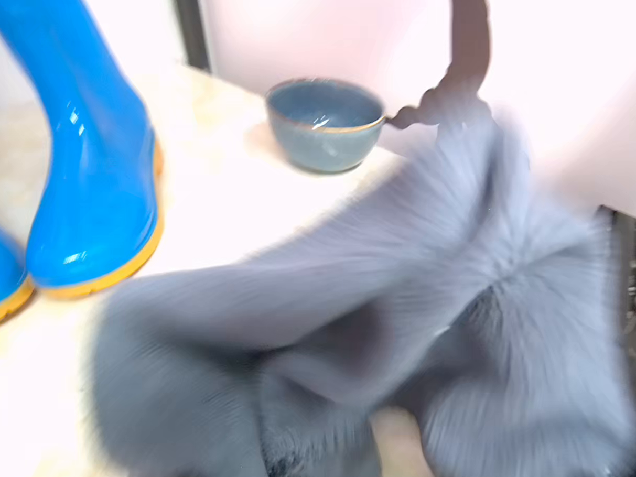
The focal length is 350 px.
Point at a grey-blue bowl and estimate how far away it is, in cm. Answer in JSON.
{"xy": [326, 116], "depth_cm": 47.7}
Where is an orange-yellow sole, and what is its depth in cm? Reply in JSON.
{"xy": [85, 289], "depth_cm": 27.0}
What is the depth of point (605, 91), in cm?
38.9
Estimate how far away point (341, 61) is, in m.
0.548
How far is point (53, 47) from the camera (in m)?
0.264
